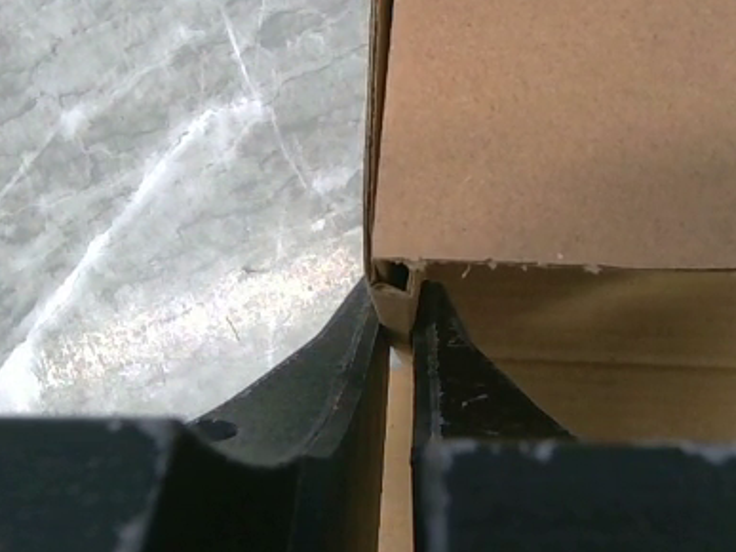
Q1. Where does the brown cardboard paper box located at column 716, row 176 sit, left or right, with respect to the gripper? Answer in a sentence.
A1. In the photo, the brown cardboard paper box located at column 716, row 176 is found to the right of the gripper.

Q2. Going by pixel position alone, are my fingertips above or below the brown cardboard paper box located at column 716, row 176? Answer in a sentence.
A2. The fingertips appear below the brown cardboard paper box located at column 716, row 176 in the camera image.

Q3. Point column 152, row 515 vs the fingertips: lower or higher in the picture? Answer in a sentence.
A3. In the picture, point column 152, row 515 appears lower than the fingertips.

